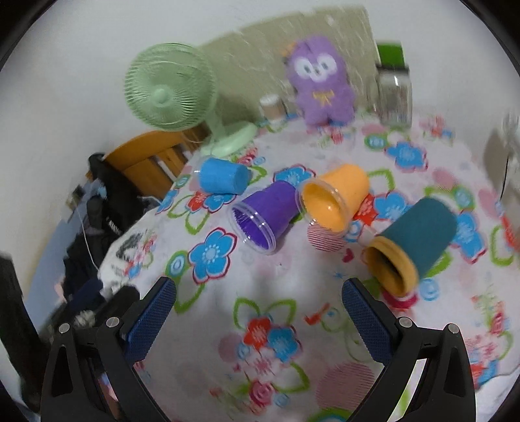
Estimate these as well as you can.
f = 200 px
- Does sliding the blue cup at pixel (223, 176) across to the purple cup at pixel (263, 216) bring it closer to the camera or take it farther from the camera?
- closer
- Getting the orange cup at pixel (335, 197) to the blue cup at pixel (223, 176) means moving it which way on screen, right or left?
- left
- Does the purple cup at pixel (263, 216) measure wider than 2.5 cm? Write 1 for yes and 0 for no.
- 1
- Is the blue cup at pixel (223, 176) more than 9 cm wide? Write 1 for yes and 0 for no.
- 0
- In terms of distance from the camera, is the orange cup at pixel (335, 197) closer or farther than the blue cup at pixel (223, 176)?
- closer
